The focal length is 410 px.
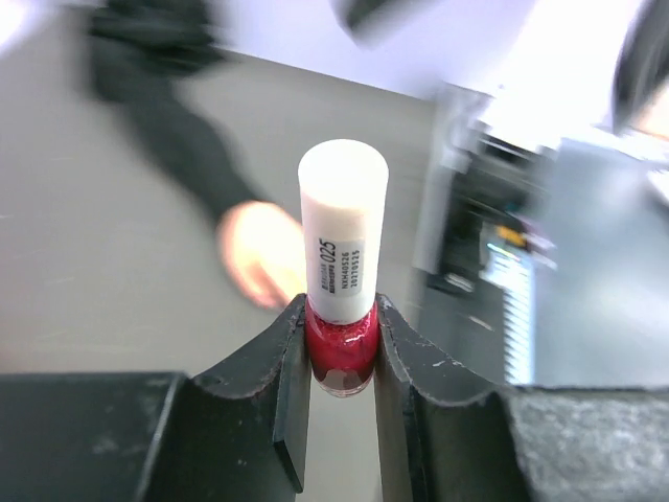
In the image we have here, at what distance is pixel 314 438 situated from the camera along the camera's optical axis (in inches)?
14.68

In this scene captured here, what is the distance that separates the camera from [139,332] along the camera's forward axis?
409 mm

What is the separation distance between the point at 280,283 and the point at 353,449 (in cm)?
17.4

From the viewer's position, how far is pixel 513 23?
0.588m

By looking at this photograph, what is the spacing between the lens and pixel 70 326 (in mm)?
404

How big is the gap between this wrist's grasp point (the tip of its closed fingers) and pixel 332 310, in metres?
0.047

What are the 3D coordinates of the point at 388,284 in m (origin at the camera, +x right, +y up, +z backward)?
(0.056, -0.038, -0.473)

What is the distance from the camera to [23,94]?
58.1 cm

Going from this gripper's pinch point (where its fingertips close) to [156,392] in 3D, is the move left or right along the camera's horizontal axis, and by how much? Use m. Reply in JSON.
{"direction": "left", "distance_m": 0.017}

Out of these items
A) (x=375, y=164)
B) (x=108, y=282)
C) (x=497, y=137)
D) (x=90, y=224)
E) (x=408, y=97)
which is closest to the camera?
(x=375, y=164)

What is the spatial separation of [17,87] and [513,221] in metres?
0.731

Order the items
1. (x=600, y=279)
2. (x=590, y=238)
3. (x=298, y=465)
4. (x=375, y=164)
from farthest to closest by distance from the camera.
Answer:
(x=590, y=238) → (x=600, y=279) → (x=298, y=465) → (x=375, y=164)

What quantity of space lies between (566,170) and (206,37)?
1.989ft

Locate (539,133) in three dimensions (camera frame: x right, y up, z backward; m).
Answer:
(0.195, 0.115, -0.395)

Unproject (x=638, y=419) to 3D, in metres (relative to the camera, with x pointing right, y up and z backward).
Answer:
(0.023, -0.013, -0.031)

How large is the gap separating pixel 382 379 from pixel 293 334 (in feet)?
0.084

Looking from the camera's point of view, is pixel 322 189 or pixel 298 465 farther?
pixel 298 465

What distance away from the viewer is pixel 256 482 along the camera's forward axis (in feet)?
0.217

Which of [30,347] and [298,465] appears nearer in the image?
[298,465]

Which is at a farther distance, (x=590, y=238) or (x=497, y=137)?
(x=590, y=238)

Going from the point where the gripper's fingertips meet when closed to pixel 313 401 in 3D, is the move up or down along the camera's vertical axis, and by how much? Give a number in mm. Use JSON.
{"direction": "down", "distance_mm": 125}

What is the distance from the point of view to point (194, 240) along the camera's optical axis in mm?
477

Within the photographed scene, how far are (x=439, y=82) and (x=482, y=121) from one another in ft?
0.992

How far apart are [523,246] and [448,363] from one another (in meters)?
0.488

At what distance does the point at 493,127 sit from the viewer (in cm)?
40.1

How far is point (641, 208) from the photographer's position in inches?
23.31

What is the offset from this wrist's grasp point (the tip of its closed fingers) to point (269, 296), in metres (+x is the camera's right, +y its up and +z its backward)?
(-0.076, -0.028, -0.285)
